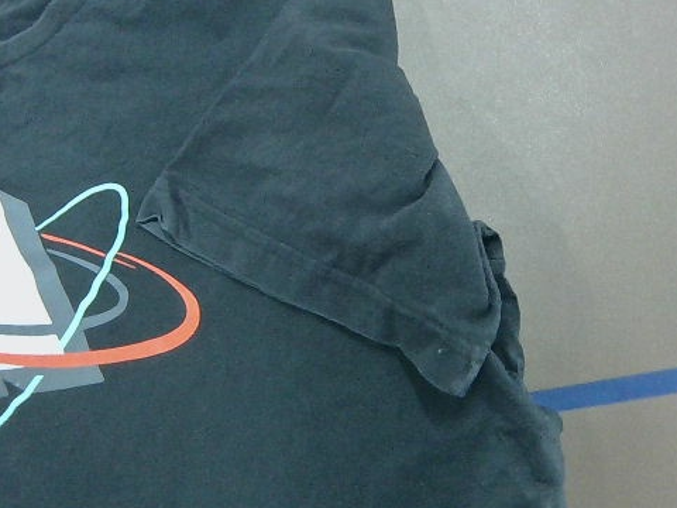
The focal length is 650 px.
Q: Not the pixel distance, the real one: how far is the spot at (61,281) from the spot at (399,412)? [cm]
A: 18.8 cm.
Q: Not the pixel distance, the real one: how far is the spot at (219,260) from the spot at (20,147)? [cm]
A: 14.3 cm.
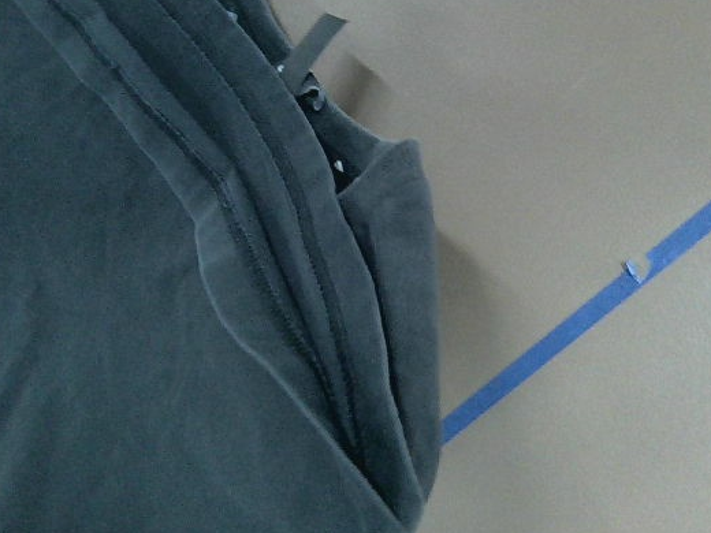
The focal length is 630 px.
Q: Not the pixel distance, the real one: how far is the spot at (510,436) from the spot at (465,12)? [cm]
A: 19.4 cm.
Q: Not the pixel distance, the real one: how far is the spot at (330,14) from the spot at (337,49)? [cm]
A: 1.6 cm.
